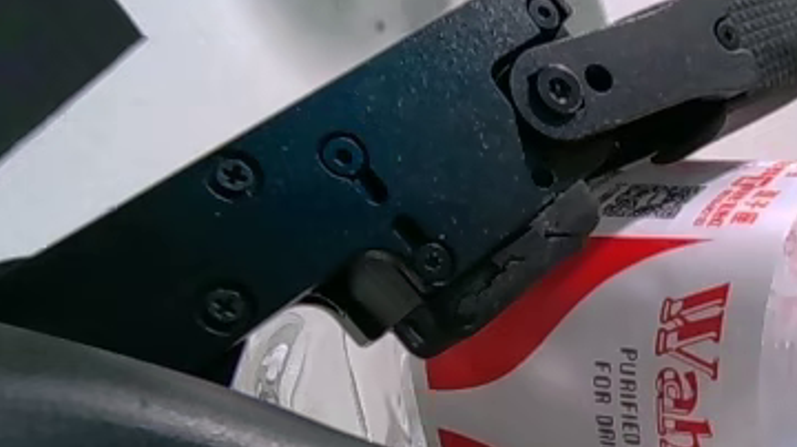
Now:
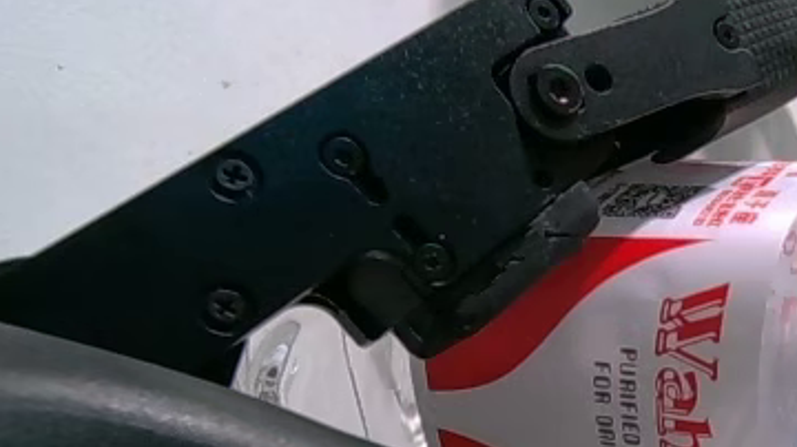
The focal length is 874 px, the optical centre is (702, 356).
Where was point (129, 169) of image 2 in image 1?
out of view
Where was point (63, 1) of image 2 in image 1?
out of view
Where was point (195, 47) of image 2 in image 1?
out of view
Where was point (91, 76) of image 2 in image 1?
out of view
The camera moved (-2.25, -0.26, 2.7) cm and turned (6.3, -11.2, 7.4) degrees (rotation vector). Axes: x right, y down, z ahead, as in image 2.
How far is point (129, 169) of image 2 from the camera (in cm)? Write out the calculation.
Same point in image 1: out of view, so can't triangulate
Estimated depth ≈ 16.8 cm
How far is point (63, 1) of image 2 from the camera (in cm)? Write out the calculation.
Same point in image 1: out of view, so can't triangulate
Estimated depth ≈ 16.1 cm
